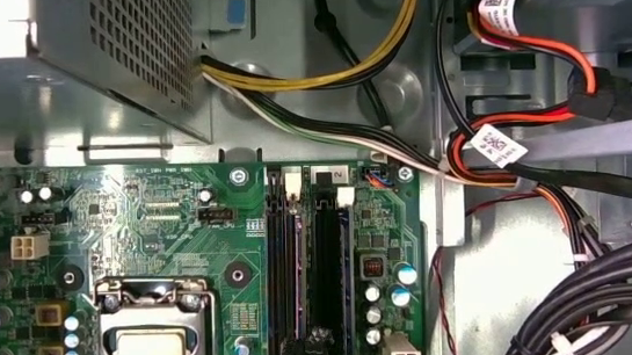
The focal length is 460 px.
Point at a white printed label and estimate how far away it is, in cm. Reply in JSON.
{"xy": [489, 140], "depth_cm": 13.0}
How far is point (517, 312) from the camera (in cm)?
21.5
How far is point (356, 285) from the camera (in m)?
0.19
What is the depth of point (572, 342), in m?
0.15
